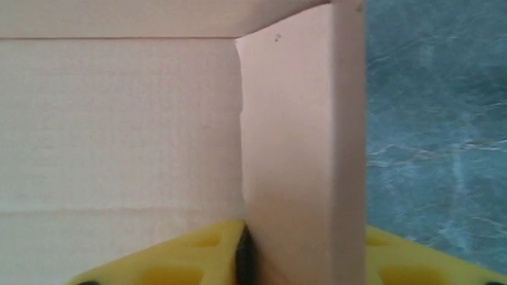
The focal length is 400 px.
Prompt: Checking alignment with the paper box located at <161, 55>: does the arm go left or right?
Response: left

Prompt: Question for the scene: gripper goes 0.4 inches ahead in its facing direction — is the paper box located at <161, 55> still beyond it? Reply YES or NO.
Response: YES

